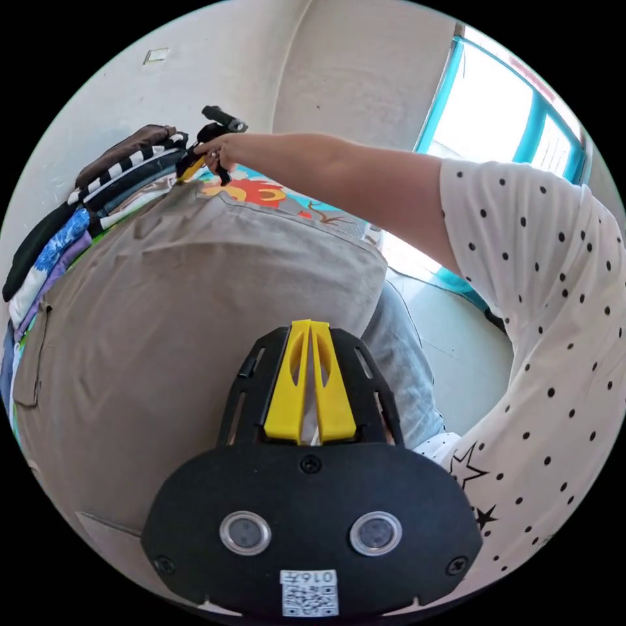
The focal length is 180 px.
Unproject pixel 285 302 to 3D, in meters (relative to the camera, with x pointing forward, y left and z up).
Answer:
(0.238, 0.040, 0.022)

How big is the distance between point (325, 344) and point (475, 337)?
6.719 ft

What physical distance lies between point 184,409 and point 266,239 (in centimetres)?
27.7

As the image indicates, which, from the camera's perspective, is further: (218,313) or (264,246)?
(264,246)

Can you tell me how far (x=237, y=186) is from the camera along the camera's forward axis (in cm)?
52.7

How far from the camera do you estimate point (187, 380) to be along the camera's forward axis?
16.3cm

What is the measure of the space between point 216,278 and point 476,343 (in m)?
2.06

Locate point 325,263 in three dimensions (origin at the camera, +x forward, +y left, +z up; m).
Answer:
(0.287, -0.016, 0.090)

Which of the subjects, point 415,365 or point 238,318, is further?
point 415,365

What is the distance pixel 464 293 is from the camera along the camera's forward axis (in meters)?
1.68

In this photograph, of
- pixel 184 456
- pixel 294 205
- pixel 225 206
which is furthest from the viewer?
pixel 294 205

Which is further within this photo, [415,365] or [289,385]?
[415,365]

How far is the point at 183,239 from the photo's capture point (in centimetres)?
27.5

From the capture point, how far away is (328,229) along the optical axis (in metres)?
0.34

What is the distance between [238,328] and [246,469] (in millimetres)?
183

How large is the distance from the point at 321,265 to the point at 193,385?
0.24 m

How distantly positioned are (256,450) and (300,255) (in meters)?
0.28

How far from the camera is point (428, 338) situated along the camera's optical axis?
1298 mm

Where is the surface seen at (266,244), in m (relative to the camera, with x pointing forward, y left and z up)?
(0.284, 0.082, 0.124)

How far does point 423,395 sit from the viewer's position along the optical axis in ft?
1.05

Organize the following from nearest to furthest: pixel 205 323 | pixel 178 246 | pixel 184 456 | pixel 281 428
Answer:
pixel 281 428 < pixel 184 456 < pixel 205 323 < pixel 178 246

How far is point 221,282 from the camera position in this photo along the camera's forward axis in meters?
0.23

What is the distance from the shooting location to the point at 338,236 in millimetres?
328
